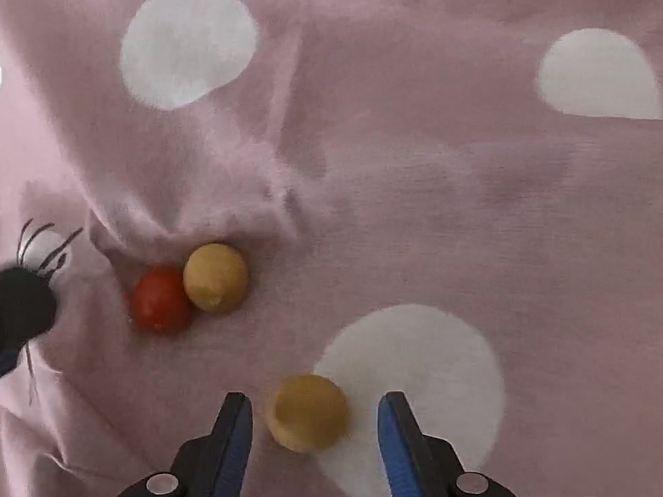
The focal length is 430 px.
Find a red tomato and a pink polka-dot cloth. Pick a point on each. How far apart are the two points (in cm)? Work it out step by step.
Red tomato: pixel (160, 302), depth ≈ 16.9 cm
Pink polka-dot cloth: pixel (517, 105), depth ≈ 14.9 cm
Difference in the image plane ≈ 16.8 cm
Depth difference = 16.9 − 14.9 = 2.0 cm
Straight-line distance = √(difference in the image plane² + depth difference²) = √(16.8² + 2.0²) = 16.9 cm
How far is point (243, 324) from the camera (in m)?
0.171
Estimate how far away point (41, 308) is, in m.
0.088
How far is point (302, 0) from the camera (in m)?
0.165
